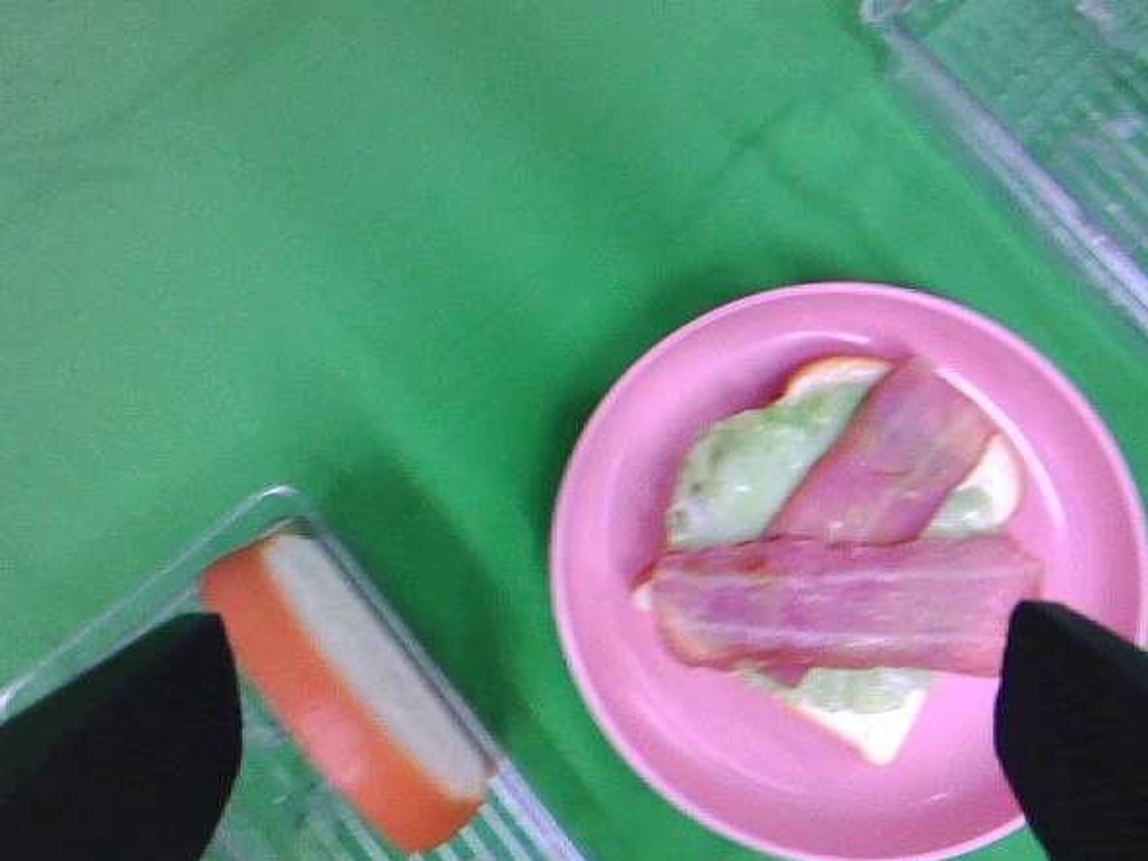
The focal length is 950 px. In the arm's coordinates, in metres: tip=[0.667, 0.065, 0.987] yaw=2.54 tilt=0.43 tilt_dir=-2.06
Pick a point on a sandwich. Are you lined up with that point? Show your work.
Sandwich: at (844, 563)
Spot straight below the gripper: (634, 548)
Gap right in the picture ≈ 0.074 m
Gap up in the picture ≈ -0.002 m
Picture right, in the arm's axes = (cos(yaw), sin(yaw)) = (cos(2.54), sin(2.54)) = (-0.824, 0.566)
Picture up, in the arm's axes = (-sin(yaw), cos(yaw)) = (-0.566, -0.824)
Move = gap right × picture right + gap up × picture up = 0.074 × (-0.824, 0.566) + (-0.002) × (-0.566, -0.824) = (-0.060, 0.044) m
Target = tip + move = (0.667, 0.065) + (-0.060, 0.044) = (0.607, 0.109) m
Length of the move = √((-0.060)² + 0.044²) = 0.074 m
Lined up (within 0.02 m)? 0.074 ≥ 0.02, so no
